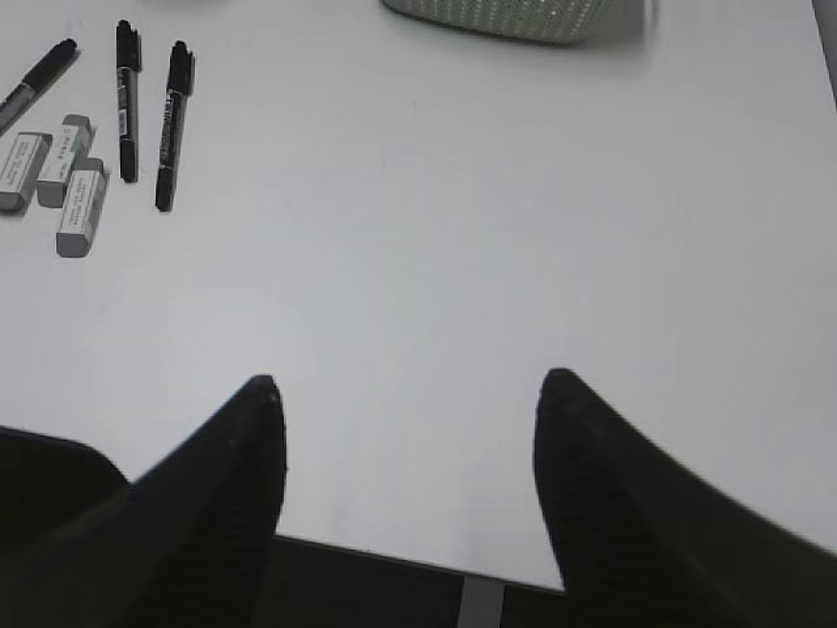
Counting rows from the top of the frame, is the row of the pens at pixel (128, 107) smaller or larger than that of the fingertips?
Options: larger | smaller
smaller
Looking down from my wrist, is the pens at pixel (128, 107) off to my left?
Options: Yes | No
Yes
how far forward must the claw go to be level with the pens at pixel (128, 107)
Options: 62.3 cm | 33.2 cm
33.2 cm
